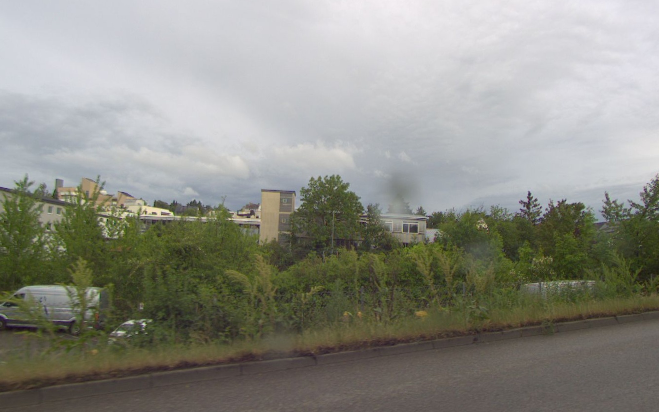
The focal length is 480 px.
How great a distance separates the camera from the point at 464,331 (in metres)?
7.39

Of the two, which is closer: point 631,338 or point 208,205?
point 631,338

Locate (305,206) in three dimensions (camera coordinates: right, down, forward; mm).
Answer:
(-3562, 145, 69635)

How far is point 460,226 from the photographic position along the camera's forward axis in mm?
64797

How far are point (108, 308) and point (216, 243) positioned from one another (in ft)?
73.7

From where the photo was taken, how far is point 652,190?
27897 millimetres

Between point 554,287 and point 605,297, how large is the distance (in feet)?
8.28

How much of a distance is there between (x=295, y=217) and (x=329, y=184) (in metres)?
6.86

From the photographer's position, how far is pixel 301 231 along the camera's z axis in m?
75.0

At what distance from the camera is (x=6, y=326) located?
83.7 ft

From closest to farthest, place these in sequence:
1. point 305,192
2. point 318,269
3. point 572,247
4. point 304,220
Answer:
point 318,269 < point 572,247 < point 304,220 < point 305,192

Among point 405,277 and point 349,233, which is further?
point 349,233

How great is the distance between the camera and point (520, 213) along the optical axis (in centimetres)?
7317

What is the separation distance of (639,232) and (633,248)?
85cm

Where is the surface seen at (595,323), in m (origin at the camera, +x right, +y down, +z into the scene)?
(4.81, 2.07, 9.13)

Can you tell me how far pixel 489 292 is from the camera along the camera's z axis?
385 inches

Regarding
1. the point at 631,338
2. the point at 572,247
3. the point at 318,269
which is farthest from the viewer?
the point at 572,247

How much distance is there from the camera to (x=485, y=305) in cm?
963

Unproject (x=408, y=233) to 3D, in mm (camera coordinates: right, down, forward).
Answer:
(12082, 4189, 75893)

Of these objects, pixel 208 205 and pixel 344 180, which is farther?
pixel 344 180

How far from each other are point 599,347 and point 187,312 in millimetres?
5931

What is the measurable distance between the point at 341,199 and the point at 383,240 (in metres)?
8.82

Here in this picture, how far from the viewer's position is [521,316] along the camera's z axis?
27.8ft
